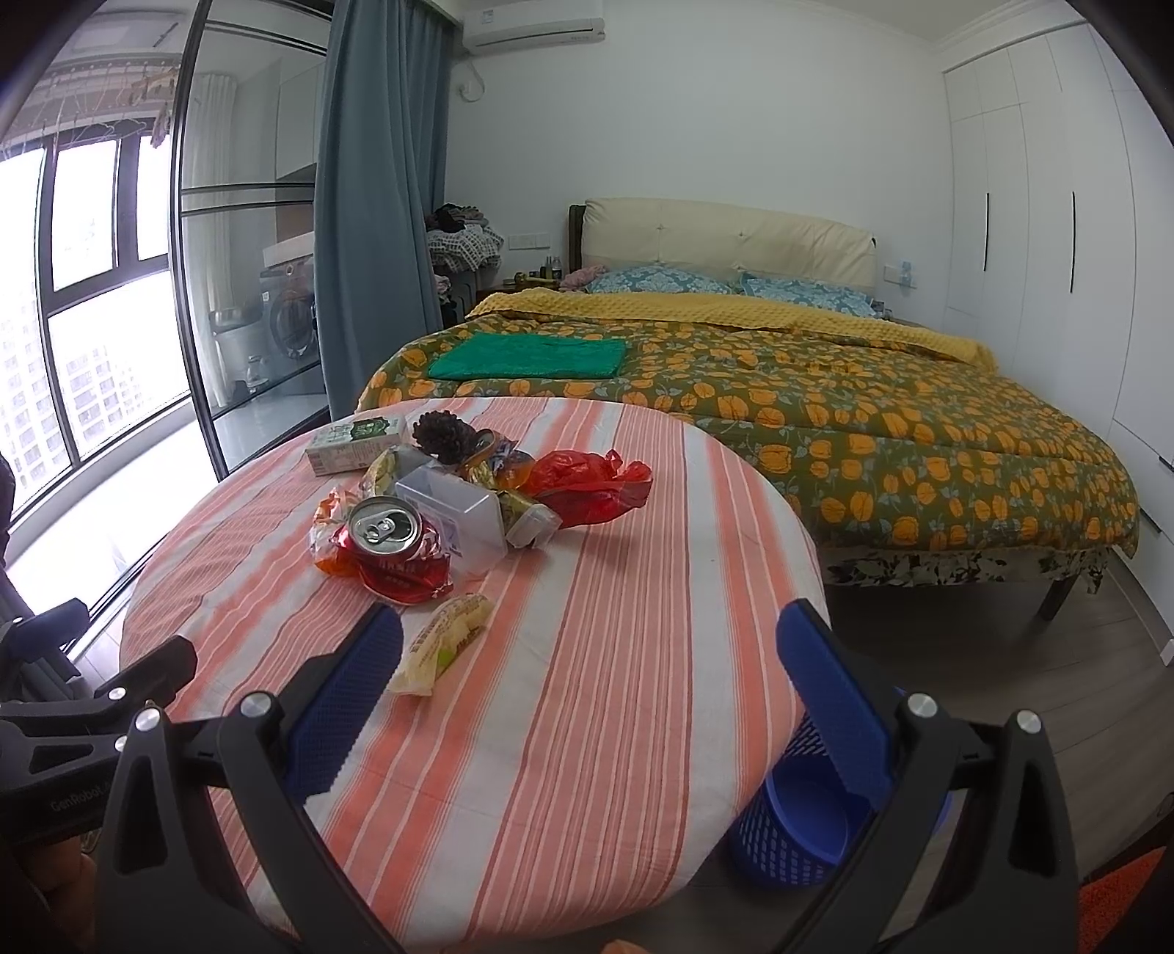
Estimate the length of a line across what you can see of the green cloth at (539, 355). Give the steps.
Actual size ≈ 35.3 cm
Edges: (438, 357), (623, 355)
Size in the image = √((623 - 438)² + (357 - 355)²) = 185 px
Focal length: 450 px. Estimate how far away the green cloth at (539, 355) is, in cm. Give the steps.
Distance from the camera = focal length · actual size / size in the image = 450 · 35.3 / 185 = 85.9 cm
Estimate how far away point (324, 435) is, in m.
0.467
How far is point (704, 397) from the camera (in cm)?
66.6
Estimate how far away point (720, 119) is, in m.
1.794
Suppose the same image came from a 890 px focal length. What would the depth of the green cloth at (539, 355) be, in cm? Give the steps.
Distance from the camera = focal length · actual size / size in the image = 890 · 35.3 / 185 = 169.8 cm
